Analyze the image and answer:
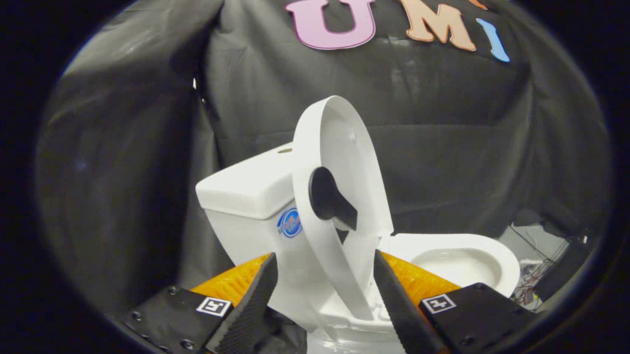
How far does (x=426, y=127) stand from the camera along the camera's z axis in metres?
0.593

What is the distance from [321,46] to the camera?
51.9 cm

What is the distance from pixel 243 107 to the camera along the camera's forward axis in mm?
606

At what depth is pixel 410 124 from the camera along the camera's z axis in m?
0.596

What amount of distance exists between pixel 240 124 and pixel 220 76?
233 millimetres

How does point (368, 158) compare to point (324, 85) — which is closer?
point (368, 158)

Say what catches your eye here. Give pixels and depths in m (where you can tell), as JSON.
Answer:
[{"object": "seat ring", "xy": [315, 227]}, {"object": "lid", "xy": [360, 161], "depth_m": 0.451}, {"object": "dark box", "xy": [547, 270]}]

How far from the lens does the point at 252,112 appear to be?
0.612 meters

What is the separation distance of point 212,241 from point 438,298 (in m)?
0.560

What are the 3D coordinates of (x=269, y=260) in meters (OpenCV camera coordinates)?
(-0.035, 0.072, 0.134)

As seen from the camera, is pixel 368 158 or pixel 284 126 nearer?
pixel 368 158

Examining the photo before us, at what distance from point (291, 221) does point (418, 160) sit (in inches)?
23.00

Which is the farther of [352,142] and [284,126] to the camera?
[284,126]

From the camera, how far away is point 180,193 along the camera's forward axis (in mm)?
468

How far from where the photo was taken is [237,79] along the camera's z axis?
0.573m

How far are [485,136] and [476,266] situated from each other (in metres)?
0.592

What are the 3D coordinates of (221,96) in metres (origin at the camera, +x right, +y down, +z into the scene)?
(-0.333, -0.327, 0.588)

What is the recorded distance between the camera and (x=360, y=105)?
592mm
